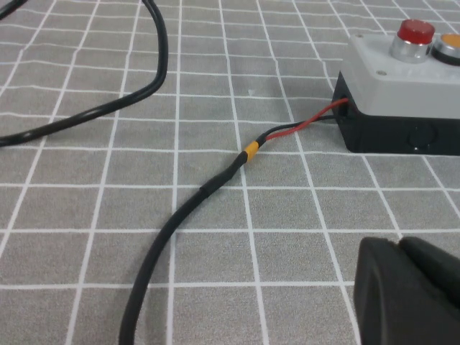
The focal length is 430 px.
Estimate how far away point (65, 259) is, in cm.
25.0
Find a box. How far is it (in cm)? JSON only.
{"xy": [402, 82], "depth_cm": 29.9}
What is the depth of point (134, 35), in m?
0.466
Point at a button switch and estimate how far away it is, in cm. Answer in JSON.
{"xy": [416, 32], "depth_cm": 30.5}
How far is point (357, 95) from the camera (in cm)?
32.4
